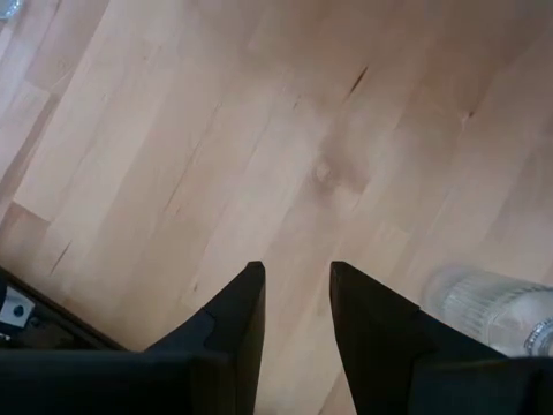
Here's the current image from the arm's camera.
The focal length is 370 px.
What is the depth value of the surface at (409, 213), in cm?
~29.2 cm.
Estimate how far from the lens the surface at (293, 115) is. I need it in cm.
~30.9 cm.
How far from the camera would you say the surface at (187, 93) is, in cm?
~32.2 cm.
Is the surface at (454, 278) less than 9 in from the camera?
No.
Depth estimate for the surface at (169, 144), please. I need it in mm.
~321 mm.
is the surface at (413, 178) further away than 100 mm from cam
Yes.
